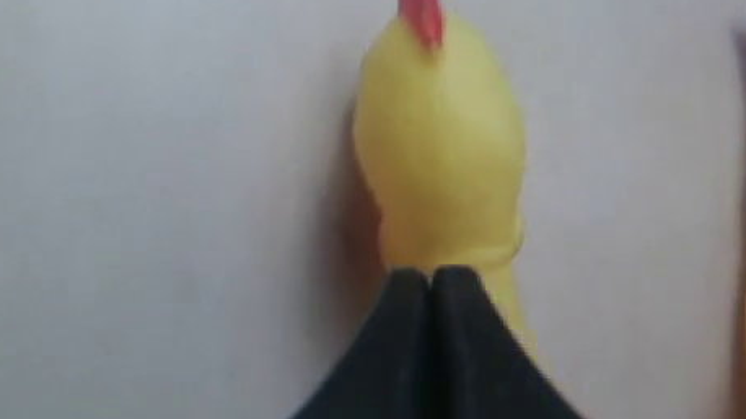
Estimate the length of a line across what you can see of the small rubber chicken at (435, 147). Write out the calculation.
Real span ≈ 3.7 cm
Opposite edges: (356, 149), (525, 145)
Span in pixels = √((525 - 356)² + (149 - 145)²) = 169 px
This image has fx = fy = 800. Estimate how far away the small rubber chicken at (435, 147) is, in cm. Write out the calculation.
Depth = focal length · real span / span in pixels = 800 · 3.7 / 169 = 17.5 cm
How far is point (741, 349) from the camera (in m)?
0.251
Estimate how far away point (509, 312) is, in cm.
17.1
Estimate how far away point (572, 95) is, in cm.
24.7
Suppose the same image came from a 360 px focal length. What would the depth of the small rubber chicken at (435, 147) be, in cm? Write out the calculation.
Depth = focal length · real span / span in pixels = 360 · 3.7 / 169 = 7.9 cm
